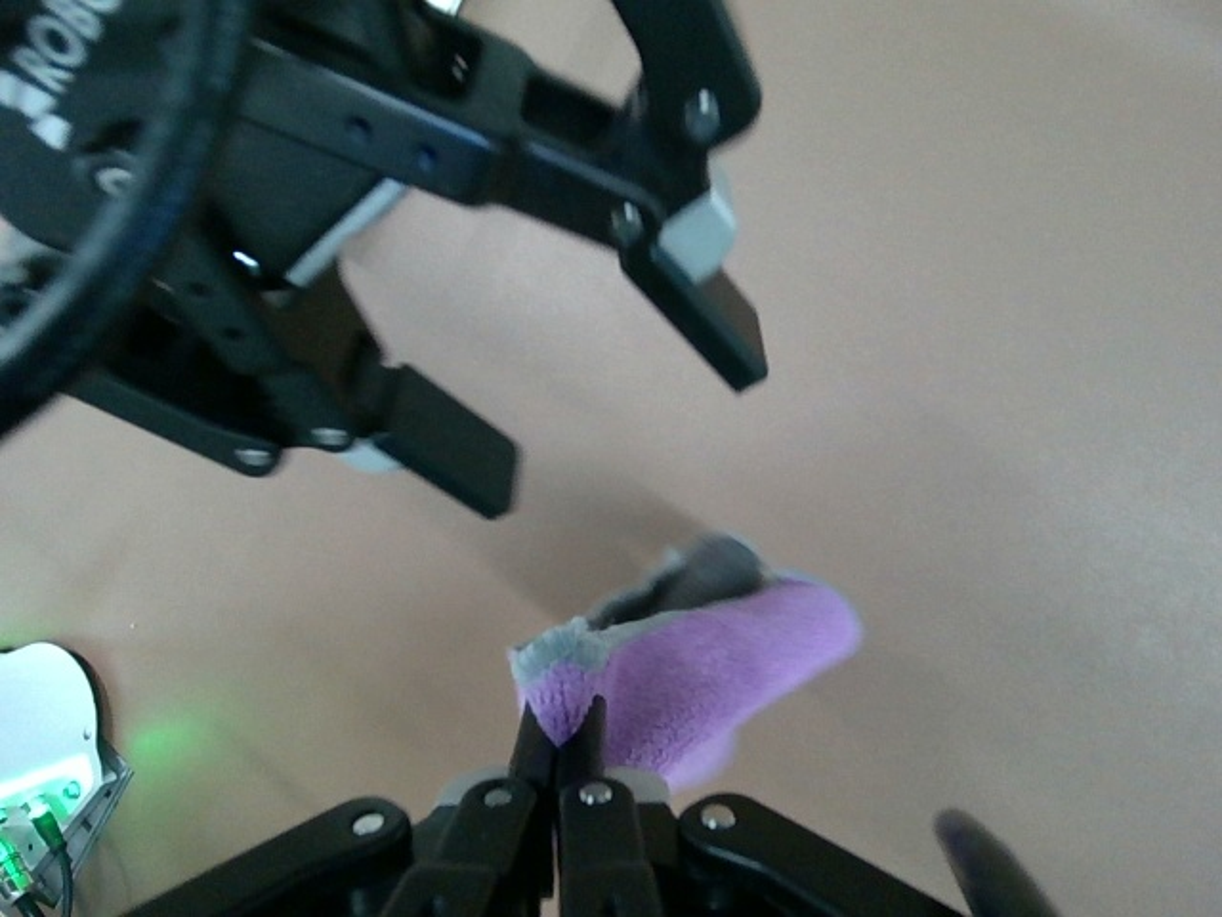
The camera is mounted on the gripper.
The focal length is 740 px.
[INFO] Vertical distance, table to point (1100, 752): 0.0 cm.
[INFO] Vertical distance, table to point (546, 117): 39.1 cm.
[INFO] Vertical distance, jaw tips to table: 35.6 cm.
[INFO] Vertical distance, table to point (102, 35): 43.9 cm.
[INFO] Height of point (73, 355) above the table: 45.6 cm.
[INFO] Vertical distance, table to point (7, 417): 45.7 cm.
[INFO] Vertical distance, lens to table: 51.0 cm.
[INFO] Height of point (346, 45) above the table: 42.1 cm.
